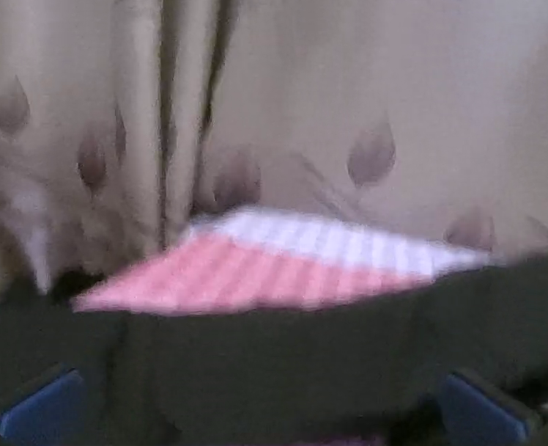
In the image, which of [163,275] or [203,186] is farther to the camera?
[203,186]

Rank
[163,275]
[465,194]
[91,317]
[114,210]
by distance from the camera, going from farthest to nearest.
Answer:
[114,210] → [465,194] → [163,275] → [91,317]

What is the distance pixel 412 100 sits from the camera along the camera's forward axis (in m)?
0.593

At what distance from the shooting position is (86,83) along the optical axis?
28.43 inches

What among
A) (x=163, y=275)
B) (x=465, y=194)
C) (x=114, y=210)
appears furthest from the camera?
(x=114, y=210)

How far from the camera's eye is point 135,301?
420 mm

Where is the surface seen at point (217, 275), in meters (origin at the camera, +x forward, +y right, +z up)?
(0.485, -0.051, -0.047)

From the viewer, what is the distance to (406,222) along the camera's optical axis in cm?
62.9

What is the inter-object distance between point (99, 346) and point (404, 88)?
452mm

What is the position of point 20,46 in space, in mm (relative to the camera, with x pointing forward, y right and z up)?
(726, -381, 269)

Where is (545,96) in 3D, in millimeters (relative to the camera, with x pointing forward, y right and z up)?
(539, 302, 142)

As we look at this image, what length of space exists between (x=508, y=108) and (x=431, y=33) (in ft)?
0.394

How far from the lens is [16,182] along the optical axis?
774 mm

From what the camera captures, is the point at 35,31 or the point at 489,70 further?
the point at 35,31

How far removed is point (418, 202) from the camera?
620 millimetres

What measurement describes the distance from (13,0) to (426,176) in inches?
25.43

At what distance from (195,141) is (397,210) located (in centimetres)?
24.9

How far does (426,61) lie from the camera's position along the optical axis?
1.890ft

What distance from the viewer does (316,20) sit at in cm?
59.6

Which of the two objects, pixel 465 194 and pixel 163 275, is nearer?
pixel 163 275

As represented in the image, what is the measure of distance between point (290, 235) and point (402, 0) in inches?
11.64

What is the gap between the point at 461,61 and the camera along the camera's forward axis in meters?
0.564

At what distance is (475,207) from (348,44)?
237 millimetres
